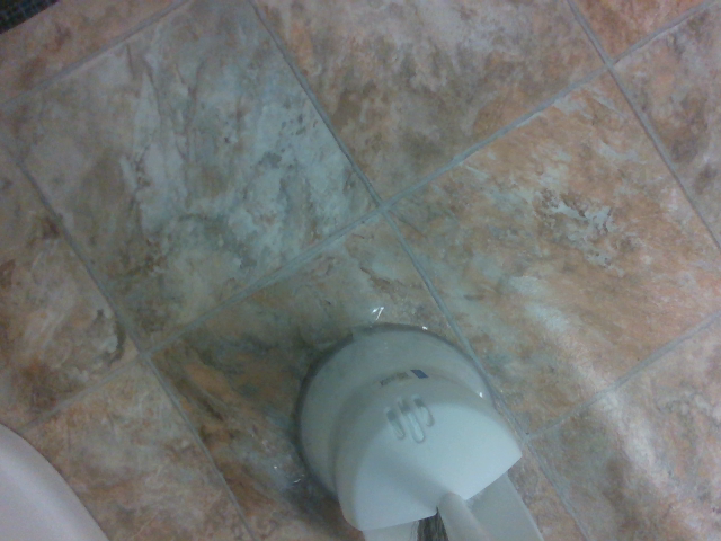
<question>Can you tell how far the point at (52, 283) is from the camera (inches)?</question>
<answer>19 inches</answer>
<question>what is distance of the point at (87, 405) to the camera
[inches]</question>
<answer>19 inches</answer>
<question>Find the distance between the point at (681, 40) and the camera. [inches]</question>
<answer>20 inches</answer>
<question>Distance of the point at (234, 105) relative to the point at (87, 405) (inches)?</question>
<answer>9 inches</answer>
